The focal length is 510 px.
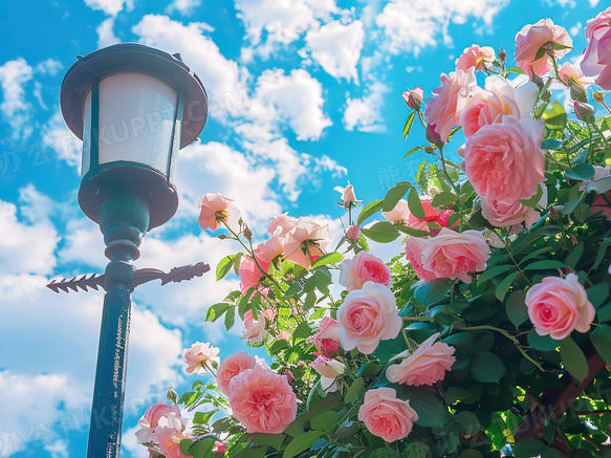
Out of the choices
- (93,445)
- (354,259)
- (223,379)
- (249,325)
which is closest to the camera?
(354,259)

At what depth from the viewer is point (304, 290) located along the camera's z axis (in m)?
1.19

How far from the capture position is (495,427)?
3.47 feet

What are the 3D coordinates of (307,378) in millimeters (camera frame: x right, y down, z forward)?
(5, 409, 1395)

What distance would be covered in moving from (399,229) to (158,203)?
69.0 inches

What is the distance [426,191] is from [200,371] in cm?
96

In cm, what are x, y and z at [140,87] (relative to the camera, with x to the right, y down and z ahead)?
(-82, -70, 253)

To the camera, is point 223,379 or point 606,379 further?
point 223,379

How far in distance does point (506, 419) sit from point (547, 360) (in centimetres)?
42

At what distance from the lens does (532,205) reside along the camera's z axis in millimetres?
775

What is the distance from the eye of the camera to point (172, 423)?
1.45 m

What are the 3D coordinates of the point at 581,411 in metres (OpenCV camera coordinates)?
(0.53, 0.35, 1.00)

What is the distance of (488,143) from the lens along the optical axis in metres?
0.74

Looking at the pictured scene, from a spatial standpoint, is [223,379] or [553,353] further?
[223,379]

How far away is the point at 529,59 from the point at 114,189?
1.83 metres

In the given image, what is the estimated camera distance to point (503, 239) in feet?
2.99

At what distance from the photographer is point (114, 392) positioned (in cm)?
192

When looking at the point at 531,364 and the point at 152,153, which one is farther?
the point at 152,153

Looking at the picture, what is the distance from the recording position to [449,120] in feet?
2.91

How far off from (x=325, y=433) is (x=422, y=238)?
397 mm

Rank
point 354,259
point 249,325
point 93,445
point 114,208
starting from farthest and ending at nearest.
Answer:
point 114,208
point 93,445
point 249,325
point 354,259

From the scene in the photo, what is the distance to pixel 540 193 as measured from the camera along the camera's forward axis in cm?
76

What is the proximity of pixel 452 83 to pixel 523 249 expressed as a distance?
0.31m
